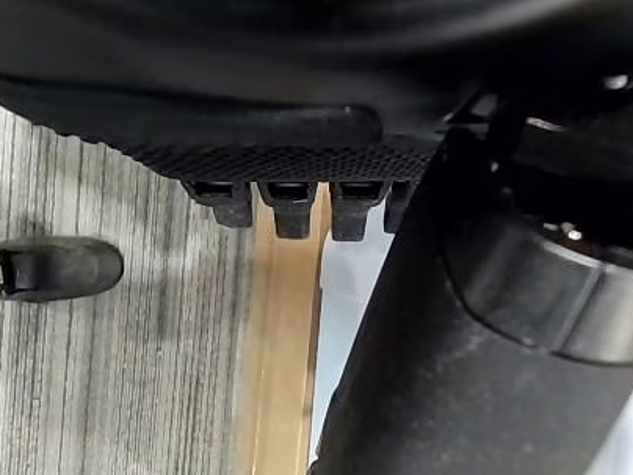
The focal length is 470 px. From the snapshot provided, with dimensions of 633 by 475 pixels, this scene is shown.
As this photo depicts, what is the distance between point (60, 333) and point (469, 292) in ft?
1.84

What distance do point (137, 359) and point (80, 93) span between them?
21.42 inches

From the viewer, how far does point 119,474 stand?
21.67 inches

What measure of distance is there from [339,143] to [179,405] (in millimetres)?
568

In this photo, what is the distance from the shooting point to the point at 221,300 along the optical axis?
58.4cm

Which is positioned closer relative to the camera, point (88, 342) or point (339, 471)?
point (339, 471)

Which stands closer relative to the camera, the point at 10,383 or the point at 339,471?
the point at 339,471

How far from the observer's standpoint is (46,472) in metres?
0.53

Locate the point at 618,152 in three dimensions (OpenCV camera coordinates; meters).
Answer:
(0.038, -0.011, 0.060)

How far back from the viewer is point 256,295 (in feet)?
1.96

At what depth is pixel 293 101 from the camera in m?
0.06

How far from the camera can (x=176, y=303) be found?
0.57 meters

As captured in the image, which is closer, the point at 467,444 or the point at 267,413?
the point at 467,444

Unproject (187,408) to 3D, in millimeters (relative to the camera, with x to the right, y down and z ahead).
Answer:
(-156, 208, 573)

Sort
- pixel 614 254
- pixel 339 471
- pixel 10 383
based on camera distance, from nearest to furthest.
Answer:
pixel 614 254
pixel 339 471
pixel 10 383

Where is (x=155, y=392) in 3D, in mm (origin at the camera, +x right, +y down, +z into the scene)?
(-189, 184, 561)

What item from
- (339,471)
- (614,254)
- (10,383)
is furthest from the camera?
(10,383)

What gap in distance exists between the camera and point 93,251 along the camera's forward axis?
0.52 m

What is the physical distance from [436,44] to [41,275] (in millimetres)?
537

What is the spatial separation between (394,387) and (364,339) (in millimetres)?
11

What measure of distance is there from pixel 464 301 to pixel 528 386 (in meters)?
0.02

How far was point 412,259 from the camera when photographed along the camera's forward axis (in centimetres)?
7.4

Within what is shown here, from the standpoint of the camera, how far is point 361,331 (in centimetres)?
8.5
